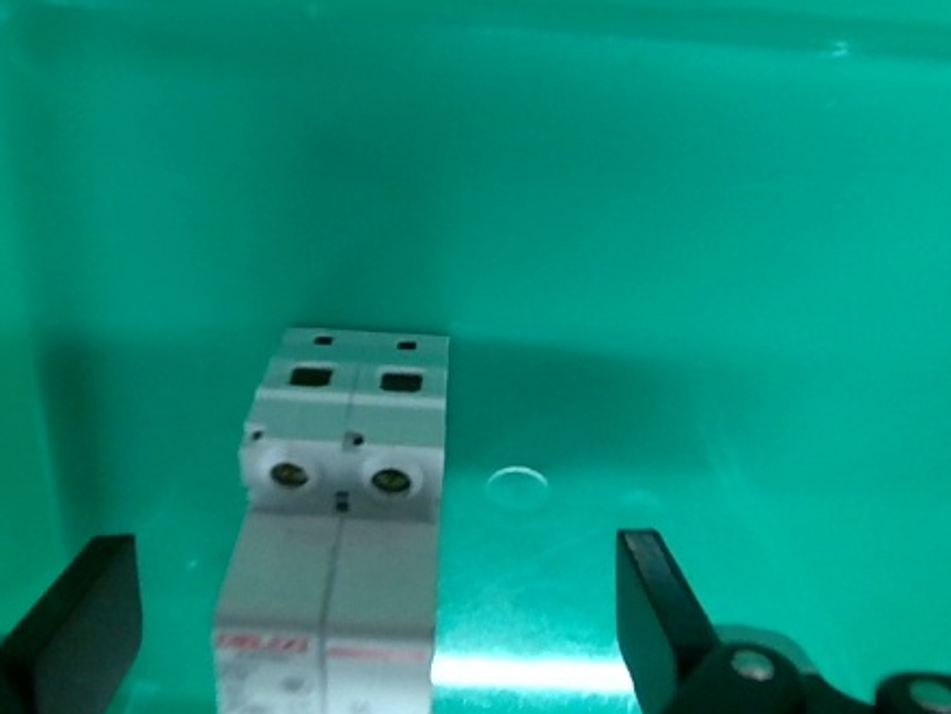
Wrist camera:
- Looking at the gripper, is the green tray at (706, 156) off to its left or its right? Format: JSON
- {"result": "right"}
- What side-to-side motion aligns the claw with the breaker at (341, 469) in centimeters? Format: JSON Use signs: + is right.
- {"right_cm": -0.5}
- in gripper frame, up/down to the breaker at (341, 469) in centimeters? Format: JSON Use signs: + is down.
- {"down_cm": -2.3}
